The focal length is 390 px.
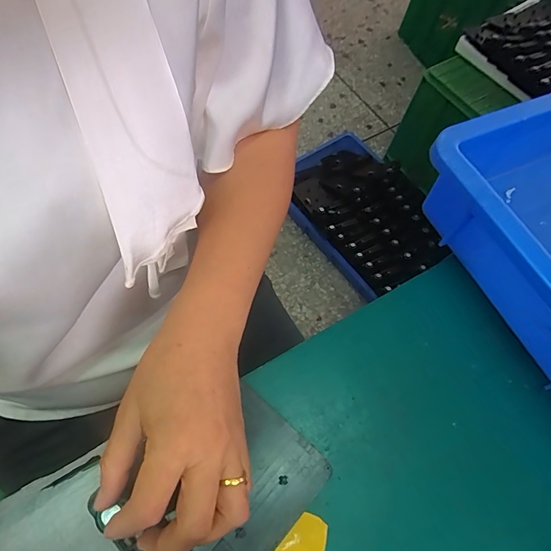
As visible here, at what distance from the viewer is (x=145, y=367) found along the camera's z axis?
0.779 ft

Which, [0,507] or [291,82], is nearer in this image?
[0,507]

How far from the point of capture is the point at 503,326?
349 millimetres

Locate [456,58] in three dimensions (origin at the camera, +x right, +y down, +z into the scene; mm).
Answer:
(513, -621, 1224)

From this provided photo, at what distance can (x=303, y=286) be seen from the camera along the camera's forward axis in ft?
3.893

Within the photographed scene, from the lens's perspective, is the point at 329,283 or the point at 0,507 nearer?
the point at 0,507

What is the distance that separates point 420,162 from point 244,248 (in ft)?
3.716

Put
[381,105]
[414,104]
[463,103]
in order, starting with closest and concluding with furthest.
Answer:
[463,103], [414,104], [381,105]

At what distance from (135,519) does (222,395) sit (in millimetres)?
82

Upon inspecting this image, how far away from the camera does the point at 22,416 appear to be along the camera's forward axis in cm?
37.7

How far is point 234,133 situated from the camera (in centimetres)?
30.2

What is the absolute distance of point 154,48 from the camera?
0.196 metres

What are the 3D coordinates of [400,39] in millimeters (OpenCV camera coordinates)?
(541, -1034, 1853)

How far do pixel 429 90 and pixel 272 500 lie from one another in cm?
127.4

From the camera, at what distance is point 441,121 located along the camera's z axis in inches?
47.25

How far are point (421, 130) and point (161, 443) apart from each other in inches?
50.84

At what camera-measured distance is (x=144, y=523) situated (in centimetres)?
20.4

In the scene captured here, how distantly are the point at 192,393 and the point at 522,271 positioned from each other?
24.0cm

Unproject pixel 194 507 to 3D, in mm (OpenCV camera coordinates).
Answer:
(-45, 128, 208)

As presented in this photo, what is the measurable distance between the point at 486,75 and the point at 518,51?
0.084 meters

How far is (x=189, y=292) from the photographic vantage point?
0.271 metres

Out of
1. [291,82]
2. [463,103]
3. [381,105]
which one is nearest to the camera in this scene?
[291,82]

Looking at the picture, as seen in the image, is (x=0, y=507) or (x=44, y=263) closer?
(x=44, y=263)
